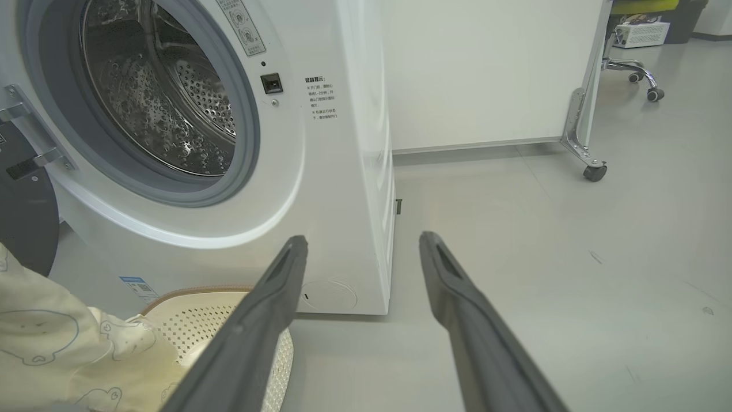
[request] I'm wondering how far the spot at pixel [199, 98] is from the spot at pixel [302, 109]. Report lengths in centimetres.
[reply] 44.8
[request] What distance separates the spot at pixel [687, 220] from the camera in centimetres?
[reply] 64.9
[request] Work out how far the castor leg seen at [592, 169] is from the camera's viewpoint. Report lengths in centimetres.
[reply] 81.3
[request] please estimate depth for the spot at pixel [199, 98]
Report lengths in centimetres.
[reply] 63.0
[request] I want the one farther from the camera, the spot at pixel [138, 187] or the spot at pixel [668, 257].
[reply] spot at pixel [668, 257]
